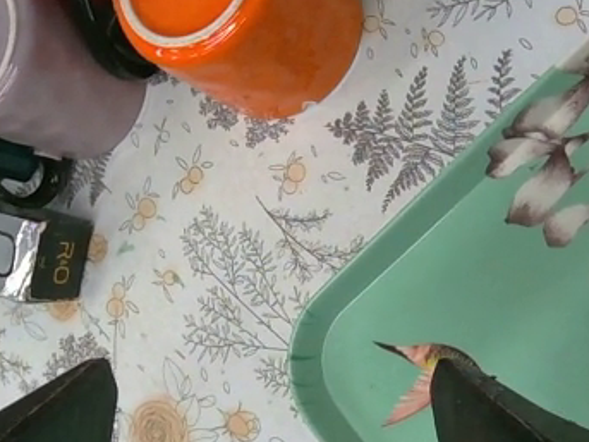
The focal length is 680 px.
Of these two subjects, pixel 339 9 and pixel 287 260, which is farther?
pixel 287 260

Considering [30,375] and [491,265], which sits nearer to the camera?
[491,265]

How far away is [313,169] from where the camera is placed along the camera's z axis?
0.343 metres

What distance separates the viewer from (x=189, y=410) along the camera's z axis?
359 millimetres

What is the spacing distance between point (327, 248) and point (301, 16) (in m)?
0.109

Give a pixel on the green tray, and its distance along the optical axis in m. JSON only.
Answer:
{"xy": [545, 319], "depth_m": 0.283}

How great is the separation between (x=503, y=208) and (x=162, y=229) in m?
0.185

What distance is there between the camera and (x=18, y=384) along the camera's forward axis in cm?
41.6

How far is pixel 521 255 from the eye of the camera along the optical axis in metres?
0.291

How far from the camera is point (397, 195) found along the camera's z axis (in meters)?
0.322

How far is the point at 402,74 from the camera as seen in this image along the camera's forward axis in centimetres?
32.8

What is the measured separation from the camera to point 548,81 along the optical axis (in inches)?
11.33

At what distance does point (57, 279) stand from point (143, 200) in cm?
6.7

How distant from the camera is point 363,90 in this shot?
13.21 inches

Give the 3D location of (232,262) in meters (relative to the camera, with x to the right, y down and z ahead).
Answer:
(-0.033, 0.022, 0.357)

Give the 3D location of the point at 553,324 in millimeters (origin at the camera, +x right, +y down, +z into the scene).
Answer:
(109, 44, 281)

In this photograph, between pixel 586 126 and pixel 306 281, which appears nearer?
pixel 586 126

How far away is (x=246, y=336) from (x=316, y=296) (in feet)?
0.184
